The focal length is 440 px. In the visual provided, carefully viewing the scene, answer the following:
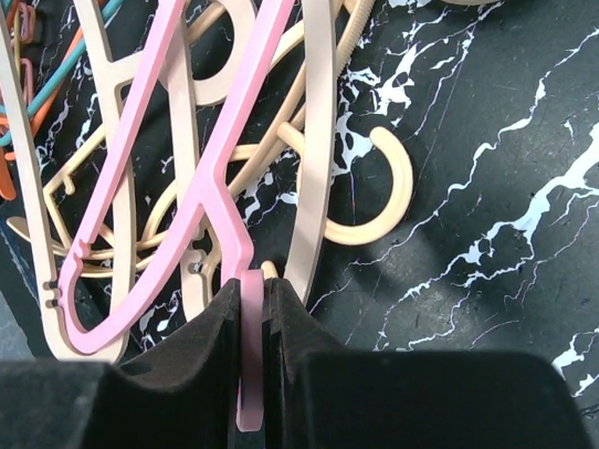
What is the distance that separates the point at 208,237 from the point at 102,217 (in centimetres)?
7.7

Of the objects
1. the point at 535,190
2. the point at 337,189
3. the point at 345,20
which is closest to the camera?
the point at 535,190

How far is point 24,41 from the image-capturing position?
38.6 centimetres

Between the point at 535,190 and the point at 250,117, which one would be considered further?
the point at 250,117

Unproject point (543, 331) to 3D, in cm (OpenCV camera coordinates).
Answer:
(12.0, 5.3, 21.7)

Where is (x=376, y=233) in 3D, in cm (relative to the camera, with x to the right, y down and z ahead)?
(4.0, 0.5, 23.2)

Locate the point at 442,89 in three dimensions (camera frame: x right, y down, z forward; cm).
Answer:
(7.5, -7.1, 23.3)

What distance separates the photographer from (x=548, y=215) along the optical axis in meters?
0.214

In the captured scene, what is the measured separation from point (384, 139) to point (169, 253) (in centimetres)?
12.9

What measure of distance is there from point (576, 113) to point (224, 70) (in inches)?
7.58

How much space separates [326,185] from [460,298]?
0.093m

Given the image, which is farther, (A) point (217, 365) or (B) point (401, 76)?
(B) point (401, 76)

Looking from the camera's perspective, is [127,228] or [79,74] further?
[79,74]

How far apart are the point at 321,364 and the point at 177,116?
26.2 centimetres

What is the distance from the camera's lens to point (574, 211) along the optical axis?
209mm

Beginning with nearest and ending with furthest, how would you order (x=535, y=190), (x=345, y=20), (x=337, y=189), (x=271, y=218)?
(x=535, y=190) → (x=345, y=20) → (x=337, y=189) → (x=271, y=218)

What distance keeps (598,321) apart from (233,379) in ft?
0.595

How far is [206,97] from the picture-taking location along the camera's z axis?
283mm

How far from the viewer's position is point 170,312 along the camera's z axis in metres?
0.334

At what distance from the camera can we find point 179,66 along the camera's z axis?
0.872 feet

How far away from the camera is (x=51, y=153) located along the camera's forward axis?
39.5 cm

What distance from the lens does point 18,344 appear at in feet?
1.458

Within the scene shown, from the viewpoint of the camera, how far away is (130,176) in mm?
299
